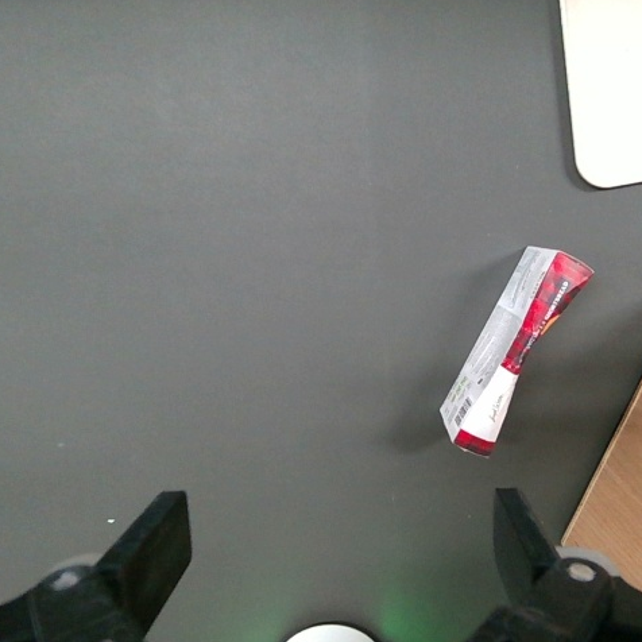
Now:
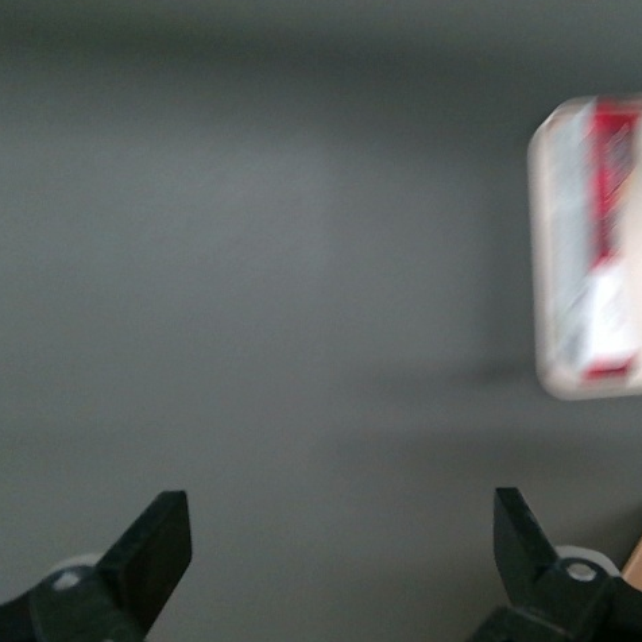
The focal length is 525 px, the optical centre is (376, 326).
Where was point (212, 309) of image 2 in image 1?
[271, 146]
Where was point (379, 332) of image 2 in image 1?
[423, 156]
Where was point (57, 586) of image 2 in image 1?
on the gripper
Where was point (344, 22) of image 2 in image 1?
out of view
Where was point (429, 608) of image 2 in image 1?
hidden
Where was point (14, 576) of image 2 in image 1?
[117, 411]
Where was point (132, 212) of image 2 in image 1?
[188, 59]
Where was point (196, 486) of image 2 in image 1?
[271, 313]
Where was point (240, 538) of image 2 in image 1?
[315, 357]
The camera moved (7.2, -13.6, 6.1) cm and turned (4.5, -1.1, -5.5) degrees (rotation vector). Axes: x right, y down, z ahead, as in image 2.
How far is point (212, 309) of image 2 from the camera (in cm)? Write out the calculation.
Same point in image 1: (271, 146)
Lens distortion: small
Without the rotation = (271, 146) rotated by (-4.5, 1.1, 5.5) degrees = (299, 183)
Disparity in y = 183 - 309 = -126 px
Pixels from centre = 183 - 326 = -143 px
Depth = (focal length * move down - pixels from centre * move ahead) / disparity = (525 * (-13.6) - (-143) * 6.1) / (-126) = (-7140 - (-872.3)) / (-126) = -6267.7 / (-126) = 49.7 cm
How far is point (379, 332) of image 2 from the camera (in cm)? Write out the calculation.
Same point in image 1: (423, 156)
Lens distortion: small
Without the rotation = (423, 156) rotated by (-4.5, 1.1, 5.5) degrees = (446, 206)
Disparity in y = 206 - 332 = -126 px
Pixels from centre = 206 - 326 = -120 px
Depth = (focal length * move down - pixels from centre * move ahead) / disparity = (525 * (-13.6) - (-120) * 6.1) / (-126) = (-7140 - (-732)) / (-126) = -6408 / (-126) = 50.9 cm
